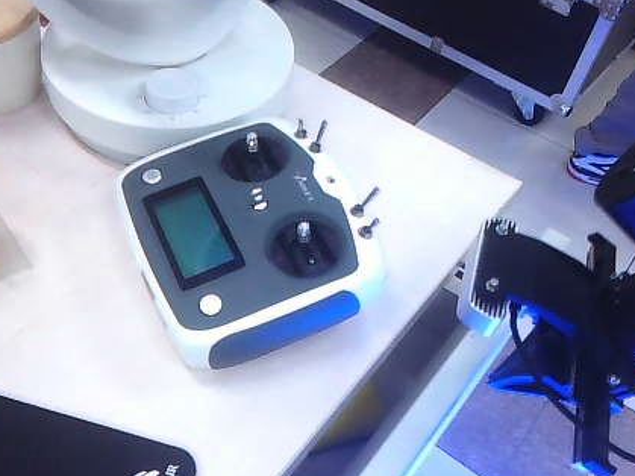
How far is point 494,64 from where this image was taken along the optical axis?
1.82 metres

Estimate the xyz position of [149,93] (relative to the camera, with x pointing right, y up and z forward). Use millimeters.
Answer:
(-125, 108, 514)

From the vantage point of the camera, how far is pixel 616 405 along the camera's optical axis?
0.41 m

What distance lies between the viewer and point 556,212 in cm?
167.7

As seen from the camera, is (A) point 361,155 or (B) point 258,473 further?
(A) point 361,155

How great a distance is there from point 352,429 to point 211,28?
0.33 metres

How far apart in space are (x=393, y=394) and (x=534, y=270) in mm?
122

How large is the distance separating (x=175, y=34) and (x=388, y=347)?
0.959 feet

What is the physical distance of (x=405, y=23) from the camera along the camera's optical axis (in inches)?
75.80

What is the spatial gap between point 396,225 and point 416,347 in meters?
0.10

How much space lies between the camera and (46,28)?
566mm

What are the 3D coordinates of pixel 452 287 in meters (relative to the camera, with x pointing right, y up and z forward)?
(0.100, -0.037, 0.516)

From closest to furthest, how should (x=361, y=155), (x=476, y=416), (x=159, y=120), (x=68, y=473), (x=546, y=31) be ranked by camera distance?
(x=68, y=473) < (x=159, y=120) < (x=361, y=155) < (x=476, y=416) < (x=546, y=31)

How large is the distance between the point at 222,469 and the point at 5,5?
391 millimetres

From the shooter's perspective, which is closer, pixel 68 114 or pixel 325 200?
pixel 325 200

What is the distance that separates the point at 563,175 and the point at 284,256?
1485mm

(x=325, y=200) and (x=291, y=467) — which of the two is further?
(x=325, y=200)

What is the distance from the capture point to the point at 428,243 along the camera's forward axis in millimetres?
528

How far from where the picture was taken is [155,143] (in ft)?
1.70

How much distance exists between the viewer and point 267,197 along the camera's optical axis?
0.46 metres

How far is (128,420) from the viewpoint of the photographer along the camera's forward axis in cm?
40.8

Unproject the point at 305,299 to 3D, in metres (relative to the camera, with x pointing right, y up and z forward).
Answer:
(-0.007, -0.037, 0.418)

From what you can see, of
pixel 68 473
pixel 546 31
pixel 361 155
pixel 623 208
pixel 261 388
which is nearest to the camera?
pixel 623 208
